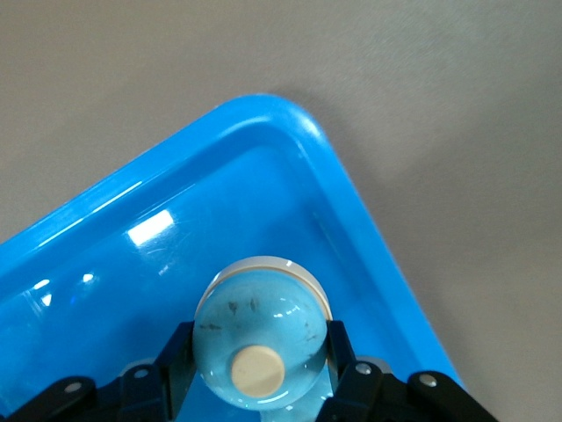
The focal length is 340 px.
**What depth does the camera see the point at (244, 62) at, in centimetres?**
19.0

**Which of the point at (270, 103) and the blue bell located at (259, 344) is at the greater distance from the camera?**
point at (270, 103)

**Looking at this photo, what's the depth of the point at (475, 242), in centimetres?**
20.3

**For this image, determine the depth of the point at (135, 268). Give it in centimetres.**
21.0

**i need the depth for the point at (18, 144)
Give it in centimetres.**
20.1

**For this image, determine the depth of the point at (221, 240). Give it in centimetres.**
20.5

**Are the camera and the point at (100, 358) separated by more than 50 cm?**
no

